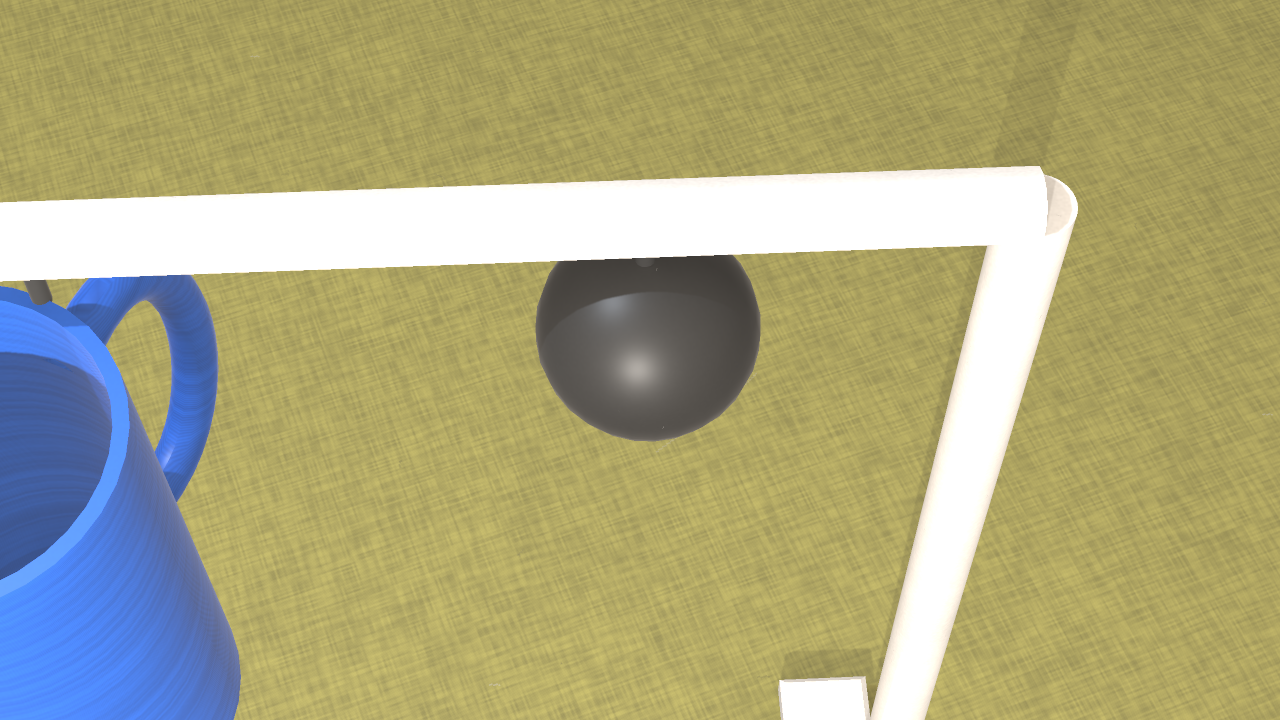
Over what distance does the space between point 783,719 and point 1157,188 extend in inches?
11.44

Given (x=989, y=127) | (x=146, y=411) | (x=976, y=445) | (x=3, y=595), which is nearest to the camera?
(x=3, y=595)

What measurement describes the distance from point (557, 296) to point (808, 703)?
0.368 m

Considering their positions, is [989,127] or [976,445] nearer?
[976,445]

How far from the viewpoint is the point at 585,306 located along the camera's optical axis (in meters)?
0.381

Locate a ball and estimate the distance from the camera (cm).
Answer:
[648,341], 37.8 cm

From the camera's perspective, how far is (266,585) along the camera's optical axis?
29.91 inches

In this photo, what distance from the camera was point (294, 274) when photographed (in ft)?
2.741

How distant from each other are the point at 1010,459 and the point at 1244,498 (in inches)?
3.44

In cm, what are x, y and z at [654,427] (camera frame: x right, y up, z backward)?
(0.3, -1.2, -38.8)

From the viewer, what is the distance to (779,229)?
14.41 inches

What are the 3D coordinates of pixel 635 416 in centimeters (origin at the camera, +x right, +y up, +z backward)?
(-0.1, -1.0, -38.5)

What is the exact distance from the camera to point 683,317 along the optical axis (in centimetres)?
37.9

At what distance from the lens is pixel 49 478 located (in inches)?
17.41

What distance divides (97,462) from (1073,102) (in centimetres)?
55.8

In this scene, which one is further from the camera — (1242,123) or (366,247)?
(1242,123)

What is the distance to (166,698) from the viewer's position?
418mm

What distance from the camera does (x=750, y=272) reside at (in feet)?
2.750
